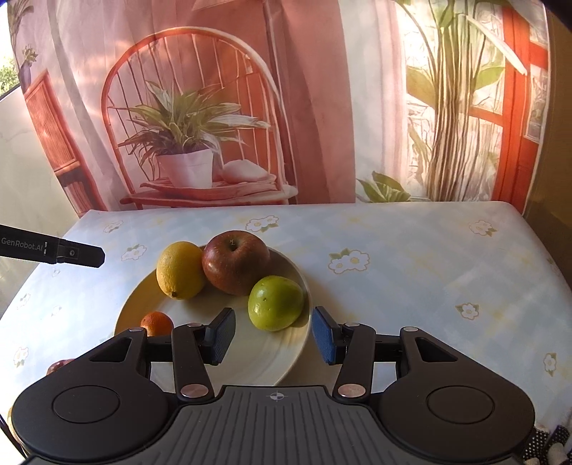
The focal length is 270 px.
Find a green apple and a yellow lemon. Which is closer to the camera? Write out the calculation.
Green apple: at (276, 302), depth ≈ 21.7 cm
Yellow lemon: at (180, 274), depth ≈ 25.6 cm
Comparison: 21.7 < 25.6
Closer: green apple
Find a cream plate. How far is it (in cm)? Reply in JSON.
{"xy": [271, 361], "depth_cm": 21.4}
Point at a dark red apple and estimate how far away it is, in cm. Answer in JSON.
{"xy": [235, 262], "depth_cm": 24.4}
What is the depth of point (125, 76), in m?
0.396
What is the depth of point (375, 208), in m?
0.372
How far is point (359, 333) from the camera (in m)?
0.090
